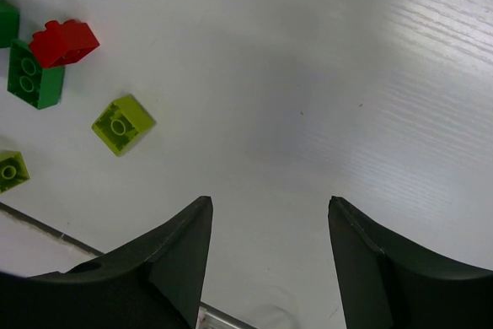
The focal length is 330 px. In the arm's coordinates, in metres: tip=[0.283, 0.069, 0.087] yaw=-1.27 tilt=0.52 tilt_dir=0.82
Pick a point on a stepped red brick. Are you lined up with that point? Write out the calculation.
Stepped red brick: at (62, 45)
Where the gripper would land: (310, 129)
Error right in the picture: about -0.174 m
Error up in the picture: about 0.059 m
Picture right, in the arm's axes = (cos(yaw), sin(yaw)) = (cos(-1.27), sin(-1.27)) = (0.296, -0.955)
Picture up, in the arm's axes = (-sin(yaw), cos(yaw)) = (0.955, 0.296)
Move = error right * picture right + error up * picture up = -0.174 * (0.296, -0.955) + 0.059 * (0.955, 0.296) = (0.005, 0.184) m
Target = tip + move = (0.283, 0.069) + (0.005, 0.184) = (0.288, 0.253) m
Distance to move = sqrt(0.005^2 + 0.184^2) = 0.184 m
Lined up (within 0.02 m)? 0.184 >= 0.02, so no
